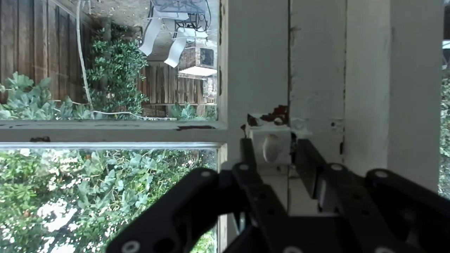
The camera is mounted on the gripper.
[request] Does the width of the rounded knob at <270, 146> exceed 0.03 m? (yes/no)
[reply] No
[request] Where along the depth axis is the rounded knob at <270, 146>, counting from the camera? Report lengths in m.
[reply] 0.176
